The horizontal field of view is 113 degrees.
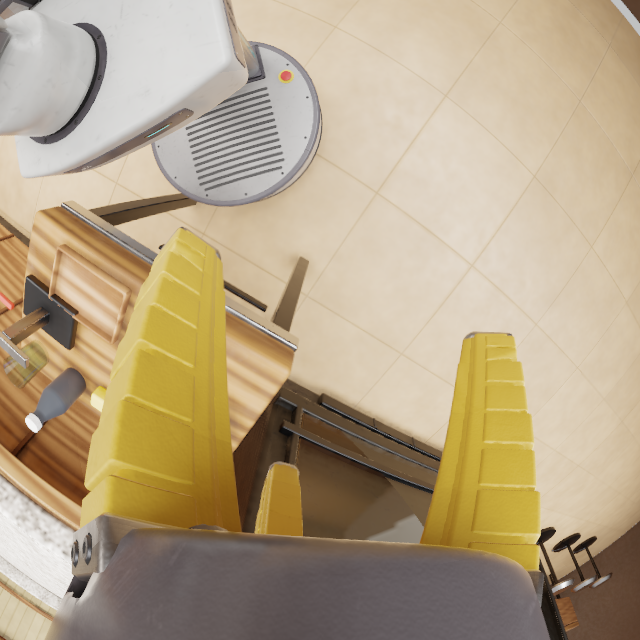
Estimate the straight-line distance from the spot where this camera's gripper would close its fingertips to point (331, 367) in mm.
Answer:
1352

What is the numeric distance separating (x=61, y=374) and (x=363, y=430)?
1.216 meters

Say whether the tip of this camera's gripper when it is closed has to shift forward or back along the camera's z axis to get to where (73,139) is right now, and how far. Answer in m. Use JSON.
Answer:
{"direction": "forward", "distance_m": 0.107}

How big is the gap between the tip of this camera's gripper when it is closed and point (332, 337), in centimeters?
127.5

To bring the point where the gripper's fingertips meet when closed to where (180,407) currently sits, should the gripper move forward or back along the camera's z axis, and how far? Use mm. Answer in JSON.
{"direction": "back", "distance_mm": 80}

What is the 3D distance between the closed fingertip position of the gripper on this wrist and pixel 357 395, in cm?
145.0

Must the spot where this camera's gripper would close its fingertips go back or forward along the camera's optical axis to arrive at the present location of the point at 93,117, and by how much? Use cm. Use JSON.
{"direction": "forward", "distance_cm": 9.9}

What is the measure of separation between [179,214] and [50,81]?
1.116 metres

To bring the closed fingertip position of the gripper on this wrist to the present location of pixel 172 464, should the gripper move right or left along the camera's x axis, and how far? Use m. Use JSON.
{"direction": "left", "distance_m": 0.024}

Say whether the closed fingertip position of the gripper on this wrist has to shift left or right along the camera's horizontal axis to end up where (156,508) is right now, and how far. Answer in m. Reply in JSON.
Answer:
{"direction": "left", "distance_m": 0.024}

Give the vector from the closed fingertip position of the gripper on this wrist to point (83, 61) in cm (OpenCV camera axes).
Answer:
(-23.3, -27.6, 4.9)

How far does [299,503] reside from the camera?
0.121 m

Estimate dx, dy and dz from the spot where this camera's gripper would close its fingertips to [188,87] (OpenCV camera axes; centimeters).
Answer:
(-12.2, -23.7, 9.4)

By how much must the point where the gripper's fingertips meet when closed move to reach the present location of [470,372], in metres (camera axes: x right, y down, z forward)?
(0.049, -0.005, -0.035)

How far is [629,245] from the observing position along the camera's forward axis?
112.8 cm

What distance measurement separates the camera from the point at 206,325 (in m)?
0.078

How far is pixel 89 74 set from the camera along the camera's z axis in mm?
200

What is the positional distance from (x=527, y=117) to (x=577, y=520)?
149.47 inches

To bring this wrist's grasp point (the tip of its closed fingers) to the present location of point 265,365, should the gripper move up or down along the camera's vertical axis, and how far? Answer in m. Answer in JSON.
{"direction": "down", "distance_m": 0.054}

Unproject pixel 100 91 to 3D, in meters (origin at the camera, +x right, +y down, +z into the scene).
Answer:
(-0.228, -0.237, 0.221)
